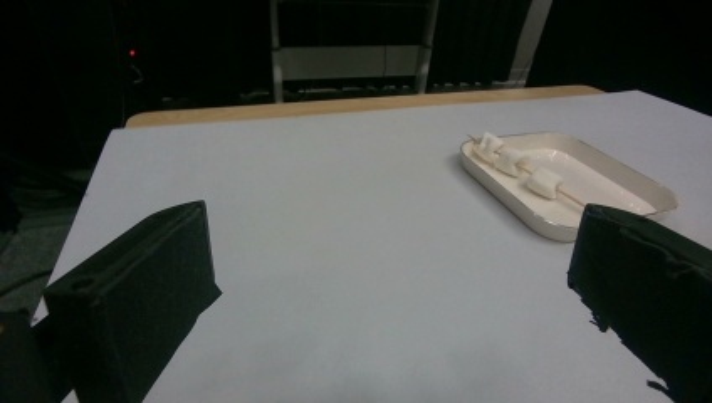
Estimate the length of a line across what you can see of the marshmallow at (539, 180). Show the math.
True size ≈ 2.4 cm
Edge pixels: (531, 176), (556, 188)
Size in pixels = √((556 - 531)² + (188 - 176)²) = 28 px
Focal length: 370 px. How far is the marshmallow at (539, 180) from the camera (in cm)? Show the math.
Depth = focal length × true size / size in pixels = 370 × 2.4 / 28 = 31.7 cm
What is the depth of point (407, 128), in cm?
44.3
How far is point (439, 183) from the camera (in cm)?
34.5
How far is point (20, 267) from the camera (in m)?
1.003
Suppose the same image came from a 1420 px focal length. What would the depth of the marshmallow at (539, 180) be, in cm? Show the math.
Depth = focal length × true size / size in pixels = 1420 × 2.4 / 28 = 121.7 cm
